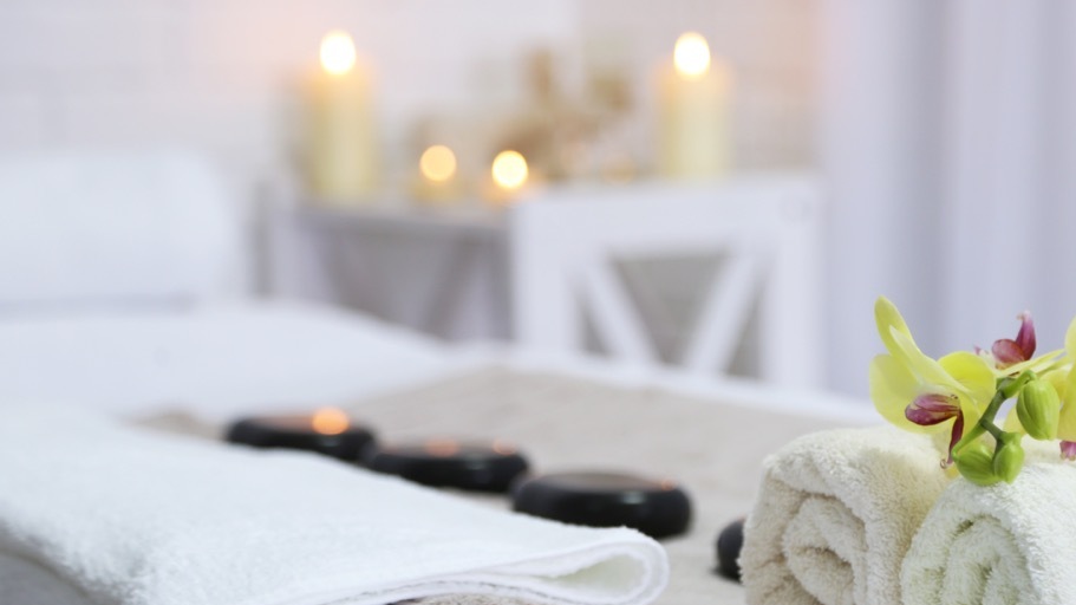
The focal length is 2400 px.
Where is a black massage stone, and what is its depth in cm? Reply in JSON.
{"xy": [607, 501], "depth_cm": 116.5}
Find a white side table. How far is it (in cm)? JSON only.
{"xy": [593, 273], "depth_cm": 215.1}
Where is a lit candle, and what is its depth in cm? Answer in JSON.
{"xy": [340, 124], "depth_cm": 227.8}
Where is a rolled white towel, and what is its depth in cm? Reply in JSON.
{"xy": [839, 554], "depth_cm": 95.0}
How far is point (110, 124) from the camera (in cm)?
220.0
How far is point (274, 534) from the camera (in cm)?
104.0
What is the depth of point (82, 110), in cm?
218.2
